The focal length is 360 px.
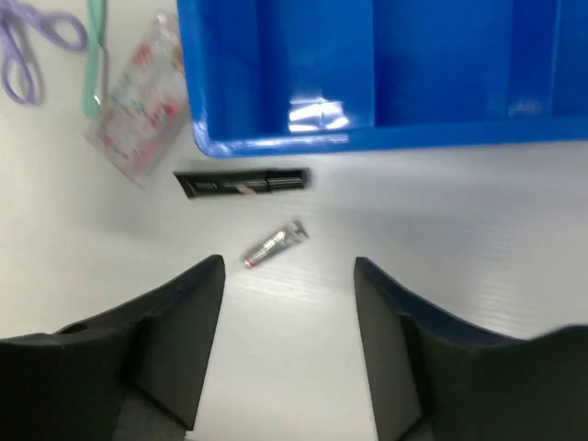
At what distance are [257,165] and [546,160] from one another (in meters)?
0.193

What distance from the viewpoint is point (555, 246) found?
0.779 ft

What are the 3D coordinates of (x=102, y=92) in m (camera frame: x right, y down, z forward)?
(-0.159, -0.100, 0.284)

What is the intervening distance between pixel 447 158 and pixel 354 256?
95 millimetres

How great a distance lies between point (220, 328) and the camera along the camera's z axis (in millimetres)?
308

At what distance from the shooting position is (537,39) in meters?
0.200

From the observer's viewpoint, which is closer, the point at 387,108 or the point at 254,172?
the point at 387,108

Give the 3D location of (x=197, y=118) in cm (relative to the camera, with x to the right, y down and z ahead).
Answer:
(-5.4, -5.1, 18.5)

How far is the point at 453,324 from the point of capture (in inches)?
3.11

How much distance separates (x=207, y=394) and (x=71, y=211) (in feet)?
0.670

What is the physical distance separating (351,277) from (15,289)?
0.330 m

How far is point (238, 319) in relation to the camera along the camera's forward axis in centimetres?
30.2

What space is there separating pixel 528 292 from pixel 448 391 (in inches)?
9.33

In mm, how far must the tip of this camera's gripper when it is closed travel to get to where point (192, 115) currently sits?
96

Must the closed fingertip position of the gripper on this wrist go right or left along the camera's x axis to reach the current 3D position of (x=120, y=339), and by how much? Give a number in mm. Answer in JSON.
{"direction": "left", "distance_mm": 28}

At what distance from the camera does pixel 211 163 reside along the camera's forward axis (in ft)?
0.909

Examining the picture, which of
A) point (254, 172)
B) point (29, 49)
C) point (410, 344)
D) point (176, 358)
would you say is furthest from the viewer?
point (29, 49)

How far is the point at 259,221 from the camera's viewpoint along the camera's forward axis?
10.99 inches

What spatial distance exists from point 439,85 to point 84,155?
0.282 m

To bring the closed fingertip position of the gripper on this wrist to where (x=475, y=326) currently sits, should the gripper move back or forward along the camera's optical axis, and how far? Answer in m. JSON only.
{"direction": "back", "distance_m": 0.070}

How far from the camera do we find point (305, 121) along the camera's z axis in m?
0.253

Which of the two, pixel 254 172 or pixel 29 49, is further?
pixel 29 49

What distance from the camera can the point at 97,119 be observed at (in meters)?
0.291

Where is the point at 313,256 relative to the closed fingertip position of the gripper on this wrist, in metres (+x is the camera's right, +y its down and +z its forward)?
(0.015, 0.011, 0.127)

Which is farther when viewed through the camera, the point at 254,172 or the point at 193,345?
the point at 254,172

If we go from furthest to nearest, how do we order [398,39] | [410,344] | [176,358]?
[398,39], [176,358], [410,344]

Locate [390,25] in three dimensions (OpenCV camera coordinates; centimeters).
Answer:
(5.6, -12.2, 22.8)
